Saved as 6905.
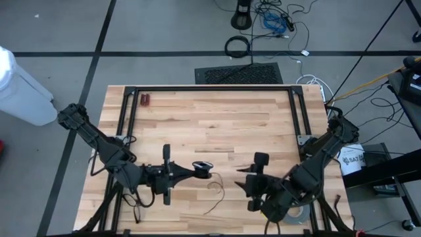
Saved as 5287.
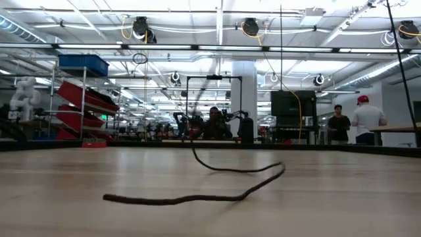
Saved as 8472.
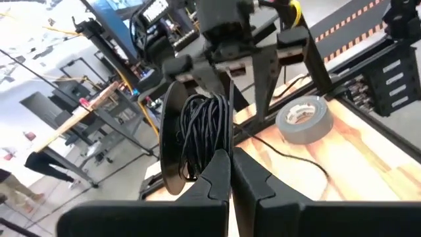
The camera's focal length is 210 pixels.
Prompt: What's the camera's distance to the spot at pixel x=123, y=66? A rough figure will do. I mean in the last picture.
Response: Roughly 3 feet.

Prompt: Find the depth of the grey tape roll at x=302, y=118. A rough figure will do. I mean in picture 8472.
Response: Roughly 2 feet.

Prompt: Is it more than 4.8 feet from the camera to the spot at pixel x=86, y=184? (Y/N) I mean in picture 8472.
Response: Y.

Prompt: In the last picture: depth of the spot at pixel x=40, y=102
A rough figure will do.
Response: Roughly 14 feet.

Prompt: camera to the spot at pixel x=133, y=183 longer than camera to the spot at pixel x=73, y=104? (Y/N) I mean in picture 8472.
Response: N.

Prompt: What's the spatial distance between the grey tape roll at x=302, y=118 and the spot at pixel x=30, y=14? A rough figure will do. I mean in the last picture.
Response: Roughly 18 feet.

